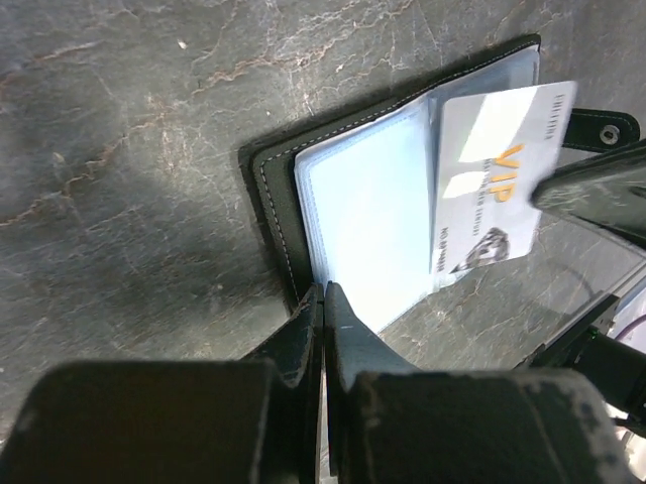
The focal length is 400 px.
Say the depth of the spot at x=488, y=56. (Unit: millimetres) Format: JSON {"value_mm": 171}
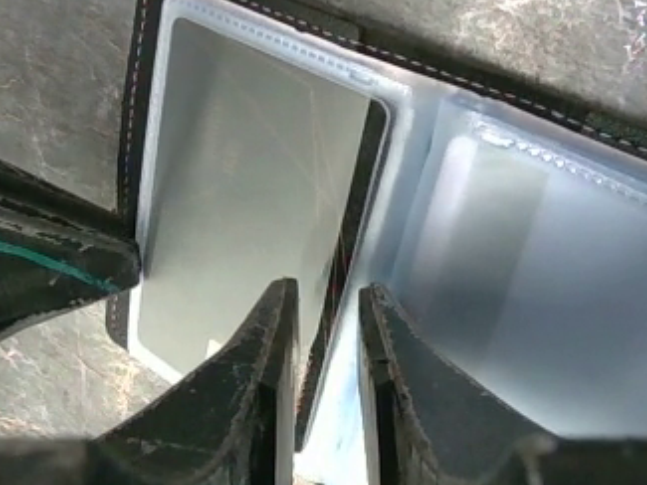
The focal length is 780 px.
Say the depth of the spot at x=150, y=177. (Unit: millimetres) Format: JSON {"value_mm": 182}
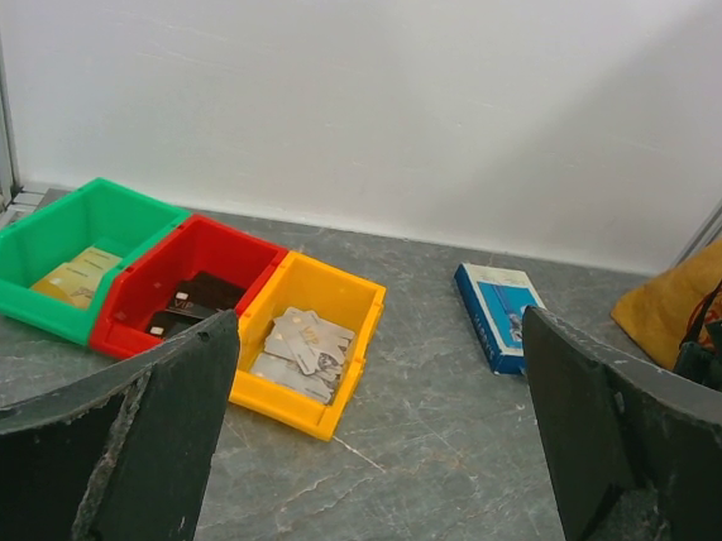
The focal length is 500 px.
Say the depth of the spot at x=680, y=17. (Unit: millimetres) Format: JSON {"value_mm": 689}
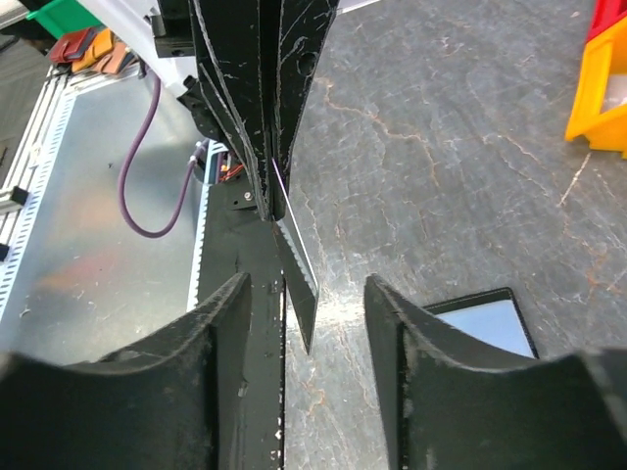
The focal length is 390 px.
Say the depth of the spot at x=392, y=320. (Unit: millimetres) Format: JSON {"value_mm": 97}
